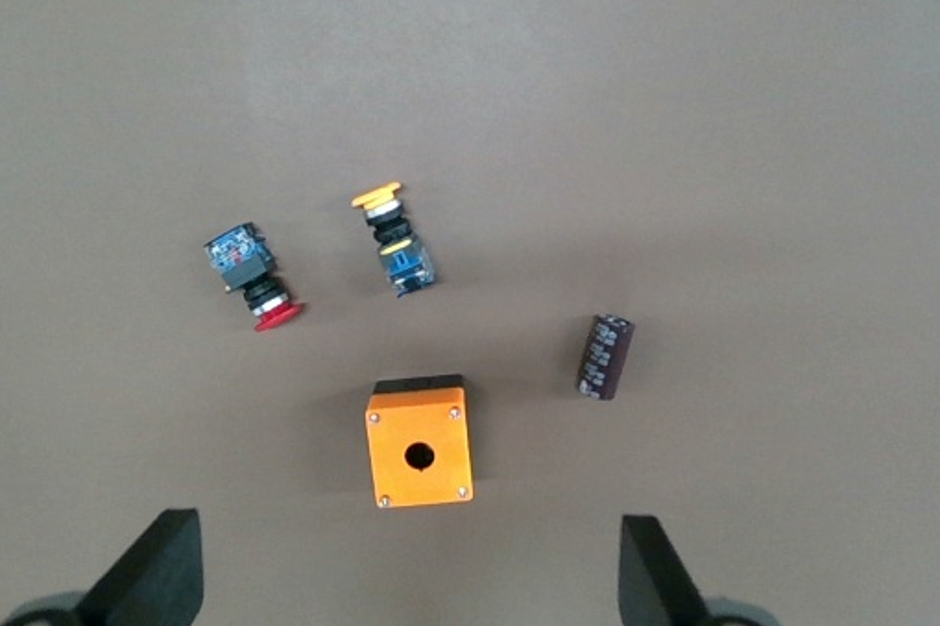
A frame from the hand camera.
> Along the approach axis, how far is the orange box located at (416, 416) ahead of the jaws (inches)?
13.6 in
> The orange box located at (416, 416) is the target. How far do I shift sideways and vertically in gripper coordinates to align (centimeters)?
left: 2.1 cm, down: 8.4 cm
